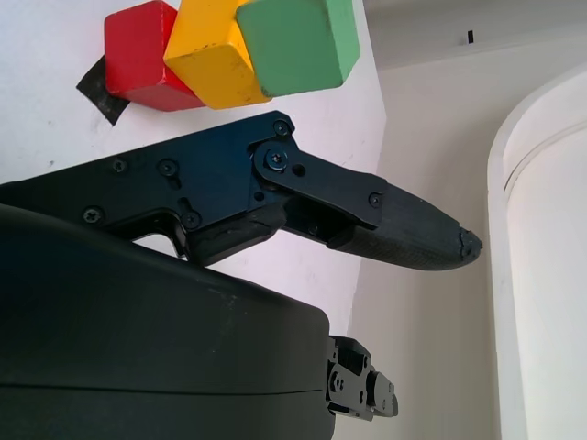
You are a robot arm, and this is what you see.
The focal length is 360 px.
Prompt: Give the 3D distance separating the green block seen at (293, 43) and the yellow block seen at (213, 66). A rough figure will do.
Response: 2 inches

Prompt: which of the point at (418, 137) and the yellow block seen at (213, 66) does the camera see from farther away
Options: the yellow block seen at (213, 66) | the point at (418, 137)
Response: the point at (418, 137)

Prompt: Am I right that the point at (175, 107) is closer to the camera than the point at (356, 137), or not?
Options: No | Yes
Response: Yes

